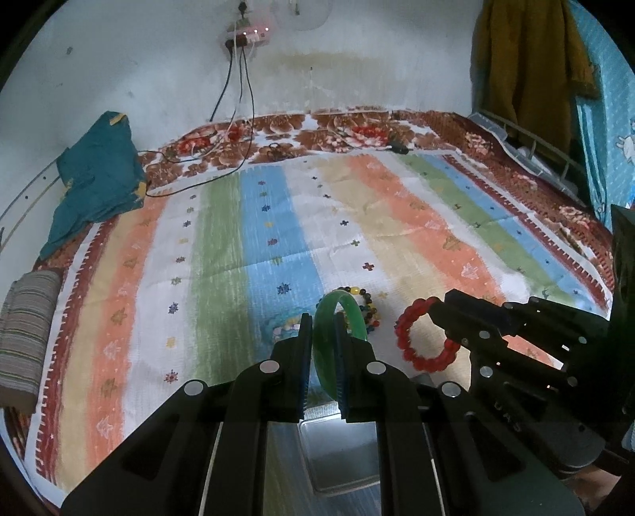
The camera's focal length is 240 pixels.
depth at the spot at pixel (510,326)	4.5 inches.
direct distance the spot at pixel (326,117)–the spot at pixel (169,132)	25.9 inches.
dist the spot at pixel (282,93) to the spot at pixel (254,147)	11.6 inches.
point-to-point distance the spot at pixel (510,326)–the spot at pixel (174,165)	37.2 inches.
depth of the spot at pixel (277,160)	28.3 inches.
